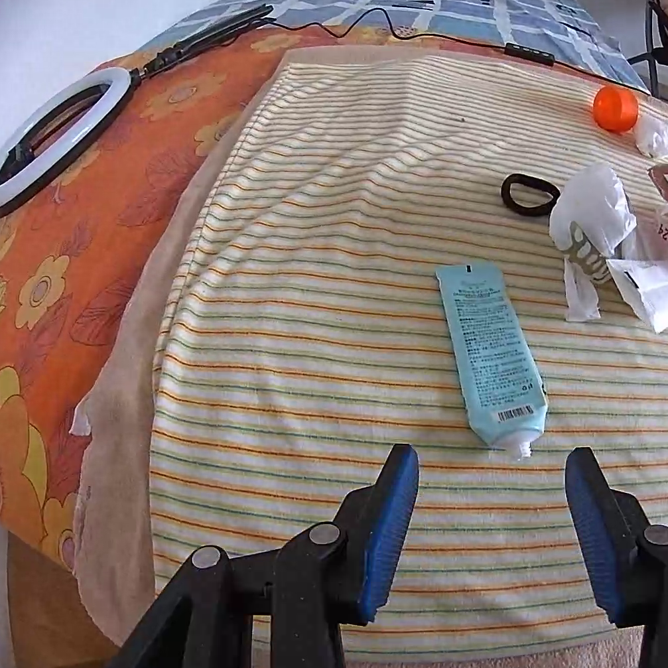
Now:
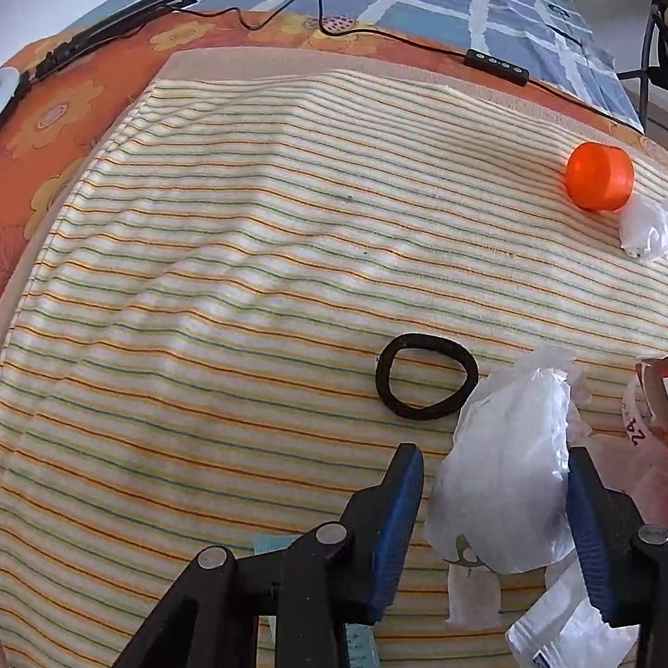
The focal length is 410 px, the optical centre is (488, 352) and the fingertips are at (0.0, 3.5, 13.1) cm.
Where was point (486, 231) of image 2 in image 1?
[548, 138]
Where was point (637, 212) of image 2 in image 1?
[643, 125]
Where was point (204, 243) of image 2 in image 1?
[376, 138]
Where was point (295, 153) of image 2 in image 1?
[420, 98]
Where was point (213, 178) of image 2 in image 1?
[368, 110]
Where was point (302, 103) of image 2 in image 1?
[414, 73]
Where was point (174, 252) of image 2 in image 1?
[352, 144]
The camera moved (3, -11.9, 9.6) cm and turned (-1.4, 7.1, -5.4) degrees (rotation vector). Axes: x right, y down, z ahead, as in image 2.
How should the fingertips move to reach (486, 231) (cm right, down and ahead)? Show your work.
Same point in image 1: (548, 138)
Lens distortion: too large to triangulate
Estimated depth ~ 21.2 cm
Right of the camera = (x - centre x) * depth / focal length = (486 - 488) * 21.2 / 410 = -0.1 cm
Down from the camera = (y - centre y) * depth / focal length = (231 - 352) * 21.2 / 410 = -6.3 cm
From the fingertips = (right, down, depth) - fingertips = (-0.1, -6.3, 21.2) - (0.0, 3.5, 13.1) = (-0.1, -9.8, 8.1) cm
Would closing now pinch that exact spot? no
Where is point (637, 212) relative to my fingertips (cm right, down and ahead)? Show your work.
Same point in image 1: (643, 125)
Lens distortion: too large to triangulate
Estimated depth ~ 23.7 cm
Right of the camera ~ 9.4 cm
Down from the camera ~ -8.9 cm
From the fingertips = (right, down, depth) - fingertips = (9.4, -8.9, 23.7) - (0.0, 3.5, 13.1) = (9.4, -12.4, 10.6) cm
Would closing now pinch that exact spot? no
